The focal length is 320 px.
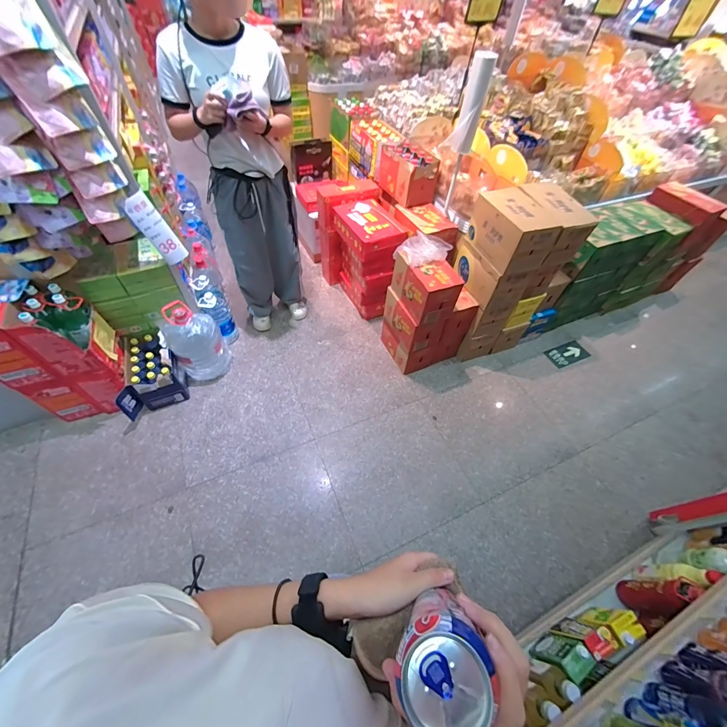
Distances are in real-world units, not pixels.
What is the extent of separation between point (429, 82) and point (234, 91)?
1.742m

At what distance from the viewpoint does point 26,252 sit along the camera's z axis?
1179mm

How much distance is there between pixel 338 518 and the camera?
1.406 m

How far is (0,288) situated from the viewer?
1220 mm

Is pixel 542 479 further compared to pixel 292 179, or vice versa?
pixel 292 179

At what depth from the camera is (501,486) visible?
1.551 meters

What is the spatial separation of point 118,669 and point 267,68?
166.6 centimetres

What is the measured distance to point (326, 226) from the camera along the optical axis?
2.011m

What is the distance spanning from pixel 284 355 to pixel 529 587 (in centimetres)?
165.9

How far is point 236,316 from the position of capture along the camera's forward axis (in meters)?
2.139

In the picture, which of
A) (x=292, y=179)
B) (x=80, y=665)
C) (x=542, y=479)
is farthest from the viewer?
(x=292, y=179)

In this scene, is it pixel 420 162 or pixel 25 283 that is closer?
pixel 25 283

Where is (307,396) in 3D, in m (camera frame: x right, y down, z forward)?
(-0.314, 0.185, 1.779)

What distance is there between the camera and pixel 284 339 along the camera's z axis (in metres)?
2.029

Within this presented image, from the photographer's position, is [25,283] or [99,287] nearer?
[25,283]

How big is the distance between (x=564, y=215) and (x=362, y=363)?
1.238m

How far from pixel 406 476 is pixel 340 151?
230.6 centimetres

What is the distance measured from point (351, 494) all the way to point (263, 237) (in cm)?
135.2

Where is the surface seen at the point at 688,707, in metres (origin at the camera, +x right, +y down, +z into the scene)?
(0.681, 0.721, 0.662)

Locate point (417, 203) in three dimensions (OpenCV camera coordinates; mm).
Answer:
(316, -926, 1834)

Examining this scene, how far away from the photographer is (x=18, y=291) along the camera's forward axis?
4.047 feet

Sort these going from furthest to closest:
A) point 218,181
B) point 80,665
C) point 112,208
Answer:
point 218,181 > point 112,208 > point 80,665

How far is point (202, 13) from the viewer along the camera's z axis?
40.08 inches
